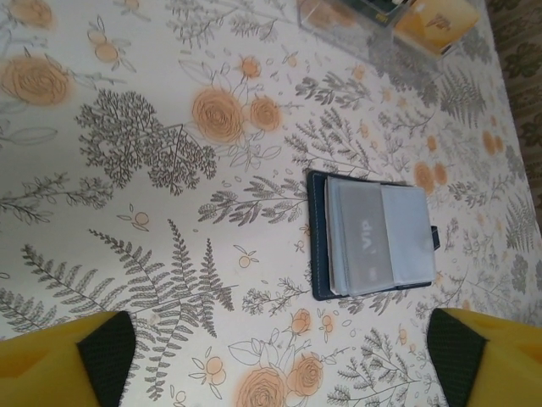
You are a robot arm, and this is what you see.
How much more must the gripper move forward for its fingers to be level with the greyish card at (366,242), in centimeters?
17.2 cm in the pointing direction.

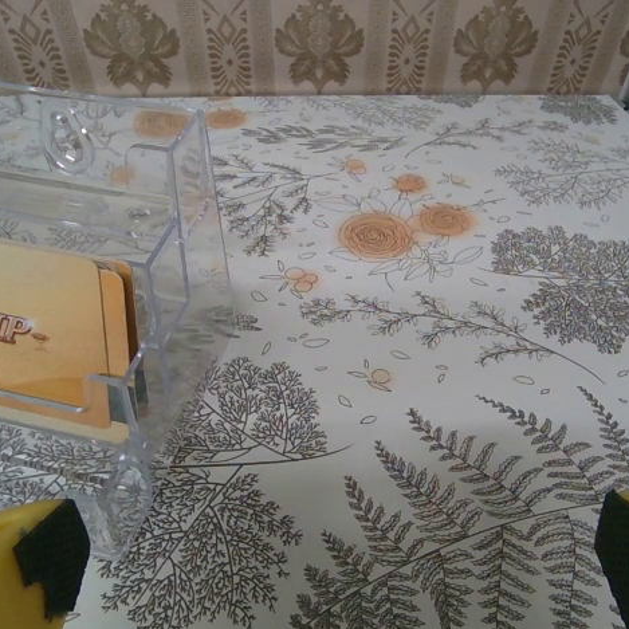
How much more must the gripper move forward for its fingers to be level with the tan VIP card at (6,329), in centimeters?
6.1 cm in the pointing direction.

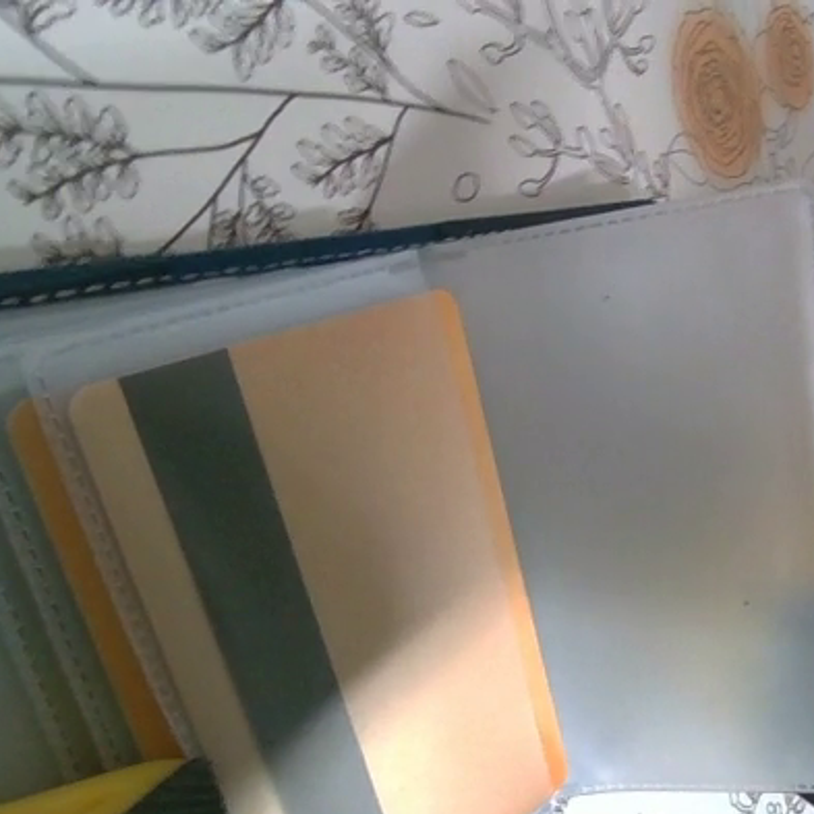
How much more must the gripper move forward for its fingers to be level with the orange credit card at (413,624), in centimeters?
2.7 cm in the pointing direction.

